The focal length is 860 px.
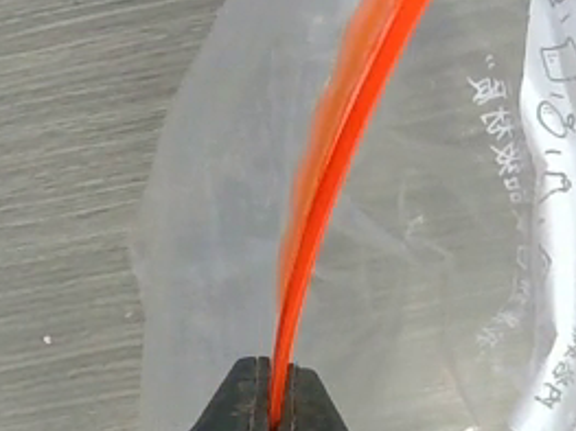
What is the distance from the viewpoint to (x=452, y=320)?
0.339 m

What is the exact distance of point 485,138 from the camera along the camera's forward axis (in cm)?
35.0

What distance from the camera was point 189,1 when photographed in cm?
37.1

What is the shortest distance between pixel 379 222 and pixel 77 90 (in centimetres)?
14.1

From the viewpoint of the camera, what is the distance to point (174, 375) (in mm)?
350

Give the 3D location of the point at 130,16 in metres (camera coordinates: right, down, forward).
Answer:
(-0.067, -0.084, 0.373)

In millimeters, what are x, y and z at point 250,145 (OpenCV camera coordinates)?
(-15, -28, 355)

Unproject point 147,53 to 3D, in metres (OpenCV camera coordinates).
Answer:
(-0.059, -0.068, 0.370)

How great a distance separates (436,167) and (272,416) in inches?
9.66

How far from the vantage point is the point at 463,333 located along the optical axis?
0.338 m

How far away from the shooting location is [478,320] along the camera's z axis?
0.339 metres

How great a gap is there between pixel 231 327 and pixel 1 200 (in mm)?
114

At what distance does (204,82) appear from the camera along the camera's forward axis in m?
0.365

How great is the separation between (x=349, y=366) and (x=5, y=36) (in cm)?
20.4

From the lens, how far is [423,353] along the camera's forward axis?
0.337 m

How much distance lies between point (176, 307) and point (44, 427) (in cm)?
7.5

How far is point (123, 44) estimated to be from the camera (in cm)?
37.1
